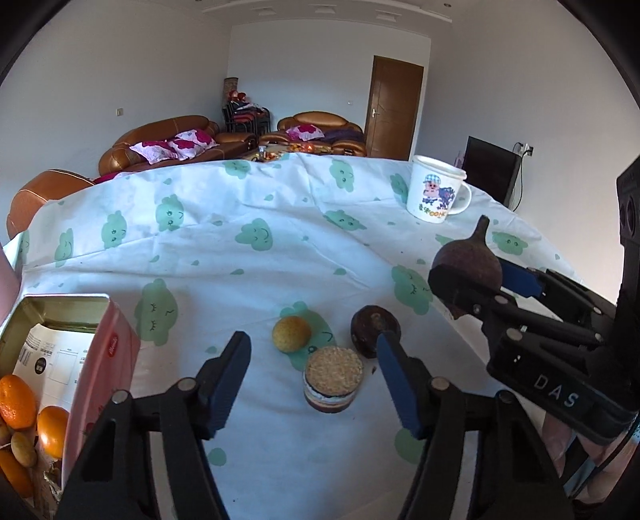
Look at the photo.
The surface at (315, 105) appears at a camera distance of 3.46 metres.
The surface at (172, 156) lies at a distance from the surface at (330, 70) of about 3.05 metres.
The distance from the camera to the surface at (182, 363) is 0.15 metres.
